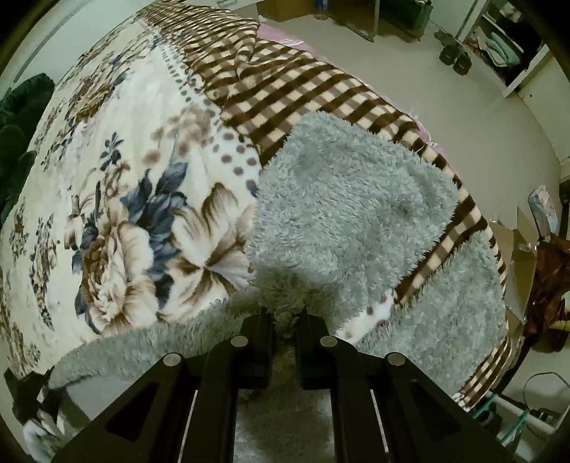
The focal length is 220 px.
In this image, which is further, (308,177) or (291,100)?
(291,100)

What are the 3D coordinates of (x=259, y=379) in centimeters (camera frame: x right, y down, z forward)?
(-0.8, 4.6, 6.2)

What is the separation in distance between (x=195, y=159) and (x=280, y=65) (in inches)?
6.90

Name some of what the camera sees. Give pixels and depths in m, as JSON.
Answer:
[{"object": "brown checked blanket", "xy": [285, 89], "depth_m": 0.220}, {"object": "floral blanket", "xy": [118, 199], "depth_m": 0.225}]

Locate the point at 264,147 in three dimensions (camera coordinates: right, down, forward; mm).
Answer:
(-18, -94, 209)

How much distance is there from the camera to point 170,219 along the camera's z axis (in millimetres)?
207

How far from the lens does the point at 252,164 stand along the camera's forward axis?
20.7 cm

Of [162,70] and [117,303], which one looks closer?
[117,303]

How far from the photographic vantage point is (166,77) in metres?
0.252

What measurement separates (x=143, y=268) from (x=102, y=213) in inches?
4.96

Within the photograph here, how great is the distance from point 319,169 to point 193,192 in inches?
5.47

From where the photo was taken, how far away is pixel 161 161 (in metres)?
0.225

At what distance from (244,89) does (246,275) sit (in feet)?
0.736

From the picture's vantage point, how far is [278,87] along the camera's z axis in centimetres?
22.1

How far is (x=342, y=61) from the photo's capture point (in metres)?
0.258

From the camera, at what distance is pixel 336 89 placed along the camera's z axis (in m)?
0.216

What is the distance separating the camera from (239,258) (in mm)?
195
